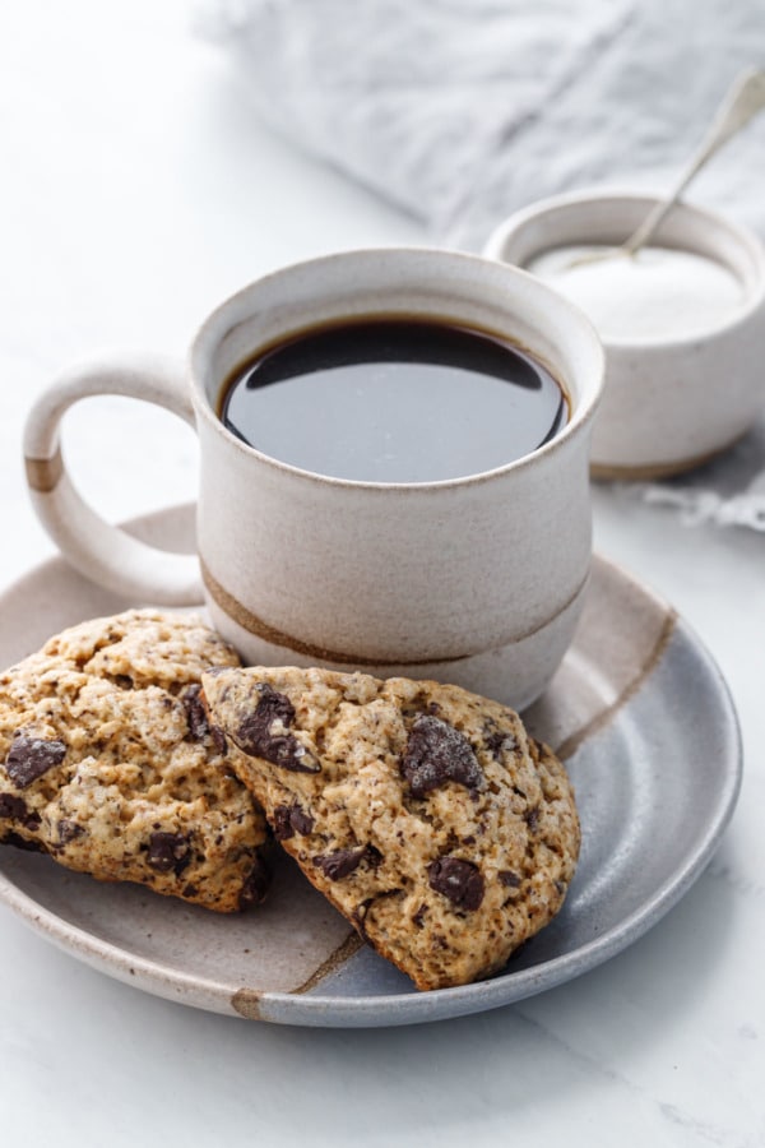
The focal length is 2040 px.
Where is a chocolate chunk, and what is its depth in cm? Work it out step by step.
Position in the image: (274, 734)
Endpoints: (258, 684), (297, 772)
Span in pixels = sqrt((297 - 258)**2 + (772 - 684)**2) = 96 px
Actual span ~ 1.9 cm
Distance = focal length * actual span / span in pixels = 2040 * 1.9 / 96 = 40.4 cm
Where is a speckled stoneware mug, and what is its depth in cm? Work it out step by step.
Position in the image: (356, 535)
Endpoints: (29, 458), (585, 519)
Span in pixels = sqrt((585 - 29)**2 + (519 - 458)**2) = 559 px
Actual span ~ 11.6 cm
Distance = focal length * actual span / span in pixels = 2040 * 11.6 / 559 = 42.3 cm
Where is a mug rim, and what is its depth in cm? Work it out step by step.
Position in the image: (398, 253)
Endpoints: (188, 356), (604, 367)
Span in pixels = sqrt((604 - 188)**2 + (367 - 356)**2) = 416 px
Actual span ~ 8.9 cm
Distance = focal length * actual span / span in pixels = 2040 * 8.9 / 416 = 43.6 cm
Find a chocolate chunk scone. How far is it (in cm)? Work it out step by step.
Position in the image: (407, 810)
Endpoints: (216, 670), (550, 917)
Span in pixels = sqrt((550 - 216)**2 + (917 - 670)**2) = 415 px
Actual span ~ 8.1 cm
Distance = focal length * actual span / span in pixels = 2040 * 8.1 / 415 = 39.8 cm
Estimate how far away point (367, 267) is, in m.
0.459
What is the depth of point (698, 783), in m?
0.442
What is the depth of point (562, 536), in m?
0.424
